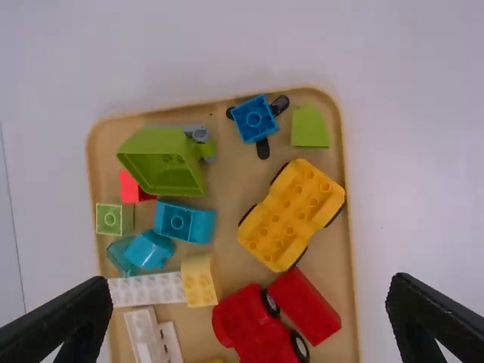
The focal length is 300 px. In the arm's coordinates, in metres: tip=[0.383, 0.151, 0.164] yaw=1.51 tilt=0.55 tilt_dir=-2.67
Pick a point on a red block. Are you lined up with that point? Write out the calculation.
Red block: pixel (305, 306)
Spot straight below the gripper: (306, 227)
Gap right in the image ≈ -0.002 m
Gap up in the image ≈ -0.071 m
Image right, in the arm's axes = (cos(yaw), sin(yaw)) = (cos(1.51), sin(1.51)) = (0.061, 0.998)
Image up, in the arm's axes = (-sin(yaw), cos(yaw)) = (-0.998, 0.061)
Move = gap right * image right + gap up * image up = -0.002 * (0.061, 0.998) + (-0.071) * (-0.998, 0.061) = (0.071, -0.006) m
Goal = tip + move = (0.383, 0.151) + (0.071, -0.006) = (0.454, 0.145) m
Length of the move = sqrt(0.071^2 + (-0.006)^2) = 0.071 m
Lined up (within 0.02 m)? 0.071 >= 0.02, so no
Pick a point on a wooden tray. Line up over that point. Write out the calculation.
Wooden tray: pixel (349, 265)
Spot straight below the gripper: (306, 227)
Gap right in the image ≈ 0.035 m
Gap up in the image ≈ -0.037 m
Image right, in the arm's axes = (cos(yaw), sin(yaw)) = (cos(1.51), sin(1.51)) = (0.061, 0.998)
Image up, in the arm's axes = (-sin(yaw), cos(yaw)) = (-0.998, 0.061)
Move = gap right * image right + gap up * image up = 0.035 * (0.061, 0.998) + (-0.037) * (-0.998, 0.061) = (0.039, 0.033) m
Goal = tip + move = (0.383, 0.151) + (0.039, 0.033) = (0.422, 0.184) m
Length of the move = sqrt(0.039^2 + 0.033^2) = 0.051 m
Lined up already (within 0.02 m)? 0.051 >= 0.02, so no
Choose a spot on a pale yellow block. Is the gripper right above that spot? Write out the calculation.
Pale yellow block: pixel (201, 280)
Spot straight below the gripper: (306, 227)
Gap right in the image ≈ -0.100 m
Gap up in the image ≈ -0.055 m
Image right, in the arm's axes = (cos(yaw), sin(yaw)) = (cos(1.51), sin(1.51)) = (0.061, 0.998)
Image up, in the arm's axes = (-sin(yaw), cos(yaw)) = (-0.998, 0.061)
Move = gap right * image right + gap up * image up = -0.100 * (0.061, 0.998) + (-0.055) * (-0.998, 0.061) = (0.049, -0.103) m
Goal = tip + move = (0.383, 0.151) + (0.049, -0.103) = (0.432, 0.048) m
Length of the move = sqrt(0.049^2 + (-0.103)^2) = 0.114 m
Lined up (within 0.02 m)? 0.114 >= 0.02, so no
